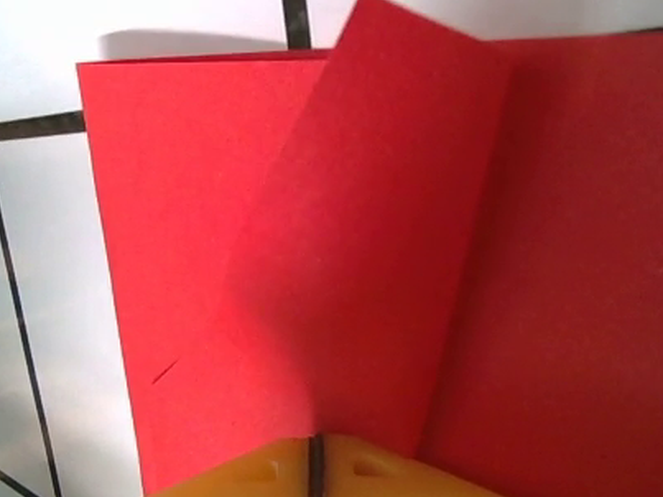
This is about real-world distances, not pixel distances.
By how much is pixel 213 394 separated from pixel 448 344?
4.5 cm

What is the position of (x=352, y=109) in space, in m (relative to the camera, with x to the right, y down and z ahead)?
(0.002, -0.016, 0.074)

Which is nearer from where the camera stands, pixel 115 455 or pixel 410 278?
pixel 410 278

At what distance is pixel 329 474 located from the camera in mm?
77

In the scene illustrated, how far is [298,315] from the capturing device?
0.284 feet

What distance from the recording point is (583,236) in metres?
0.063

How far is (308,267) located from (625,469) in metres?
0.042

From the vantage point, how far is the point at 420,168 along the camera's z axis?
71 mm

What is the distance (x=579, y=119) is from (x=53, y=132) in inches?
3.94

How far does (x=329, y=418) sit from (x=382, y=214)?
0.031 metres

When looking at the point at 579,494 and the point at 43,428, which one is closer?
the point at 579,494

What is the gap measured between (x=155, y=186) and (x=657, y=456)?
2.94 inches

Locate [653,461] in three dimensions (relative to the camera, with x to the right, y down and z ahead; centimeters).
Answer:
(3.2, 2.1, 6.5)

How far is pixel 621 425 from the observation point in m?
0.066

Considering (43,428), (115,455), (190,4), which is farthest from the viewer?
(43,428)

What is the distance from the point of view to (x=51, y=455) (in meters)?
0.163

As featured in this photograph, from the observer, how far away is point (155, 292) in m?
0.109

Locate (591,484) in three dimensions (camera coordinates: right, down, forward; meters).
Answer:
(0.027, 0.025, 0.069)

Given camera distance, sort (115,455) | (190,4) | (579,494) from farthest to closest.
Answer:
(115,455) > (190,4) > (579,494)

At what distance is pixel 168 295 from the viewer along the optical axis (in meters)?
0.106

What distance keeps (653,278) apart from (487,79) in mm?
24

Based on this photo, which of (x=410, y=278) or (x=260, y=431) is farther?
(x=260, y=431)

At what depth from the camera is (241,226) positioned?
9.0 cm
